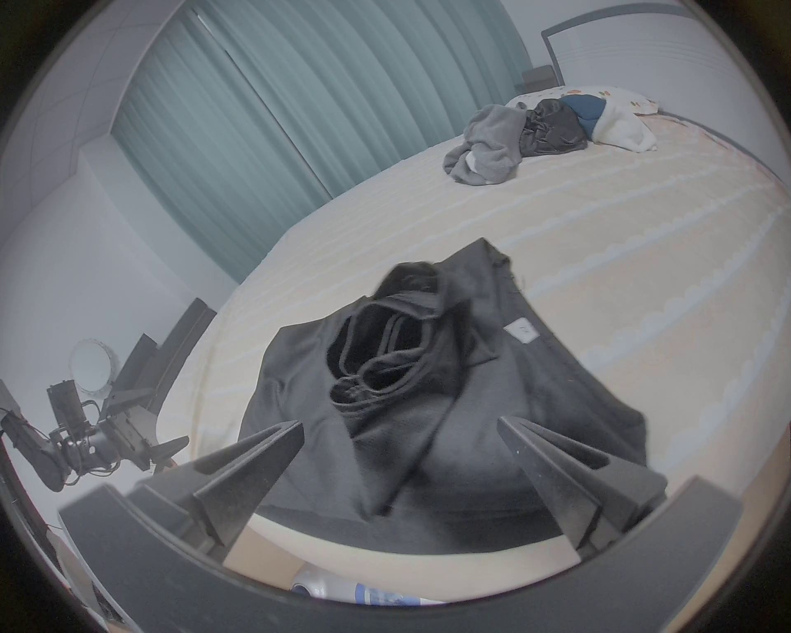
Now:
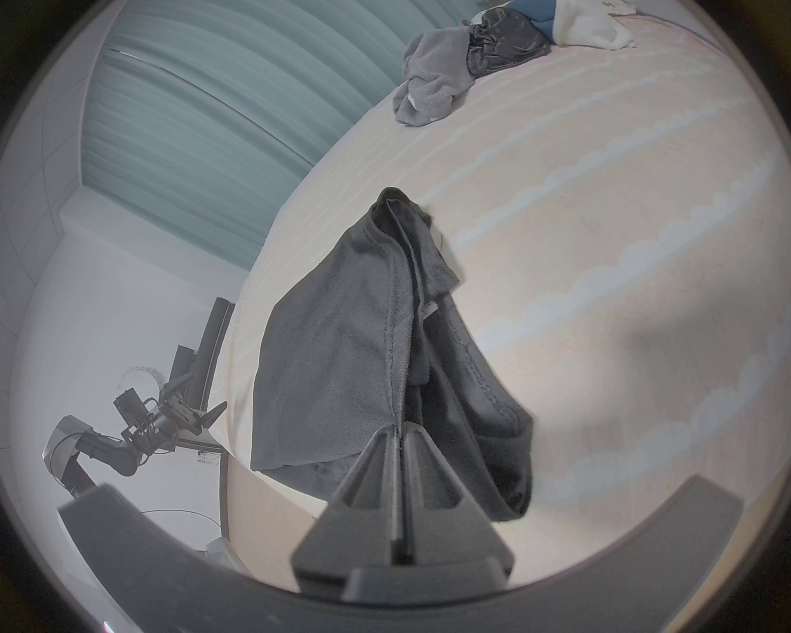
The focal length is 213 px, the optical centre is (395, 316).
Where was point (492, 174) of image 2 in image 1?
[564, 237]
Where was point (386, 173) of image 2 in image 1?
[444, 217]
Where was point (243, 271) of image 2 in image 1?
[233, 282]
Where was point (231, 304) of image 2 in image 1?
[210, 311]
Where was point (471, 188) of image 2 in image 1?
[547, 245]
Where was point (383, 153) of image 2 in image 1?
[434, 200]
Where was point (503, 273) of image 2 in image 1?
[592, 311]
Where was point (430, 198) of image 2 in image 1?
[506, 246]
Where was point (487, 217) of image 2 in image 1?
[568, 269]
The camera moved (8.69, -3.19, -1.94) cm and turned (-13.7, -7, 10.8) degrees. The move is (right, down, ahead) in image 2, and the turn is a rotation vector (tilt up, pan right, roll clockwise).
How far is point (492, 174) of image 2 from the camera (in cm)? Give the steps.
In image 1: (564, 237)
Lens distortion: too large to triangulate
Estimated depth ≈ 14.2 cm
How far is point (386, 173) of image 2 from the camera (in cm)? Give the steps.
In image 1: (444, 217)
Lens distortion: too large to triangulate
Estimated depth ≈ 27.0 cm
